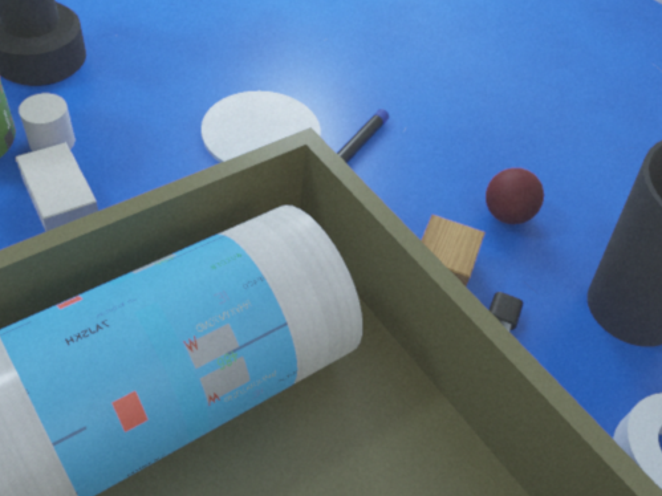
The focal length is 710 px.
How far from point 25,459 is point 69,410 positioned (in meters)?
0.025

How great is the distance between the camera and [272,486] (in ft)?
1.173

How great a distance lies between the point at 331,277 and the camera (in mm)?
345

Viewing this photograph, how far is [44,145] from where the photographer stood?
48.6 centimetres

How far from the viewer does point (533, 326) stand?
17.42 inches

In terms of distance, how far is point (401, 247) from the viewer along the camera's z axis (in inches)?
14.79

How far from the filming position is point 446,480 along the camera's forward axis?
369mm

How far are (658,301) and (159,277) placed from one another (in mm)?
272

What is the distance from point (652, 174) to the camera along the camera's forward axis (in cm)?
41.1

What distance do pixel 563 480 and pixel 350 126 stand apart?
1.004 feet

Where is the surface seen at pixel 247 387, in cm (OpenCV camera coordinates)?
(-3.9, 6.6, 33.1)

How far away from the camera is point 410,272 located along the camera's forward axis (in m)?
0.378

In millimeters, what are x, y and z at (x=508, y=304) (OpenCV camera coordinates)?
(109, 35, 439)

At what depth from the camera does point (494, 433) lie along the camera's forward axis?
14.67 inches

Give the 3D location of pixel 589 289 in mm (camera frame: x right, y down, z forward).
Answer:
(164, 27, 458)
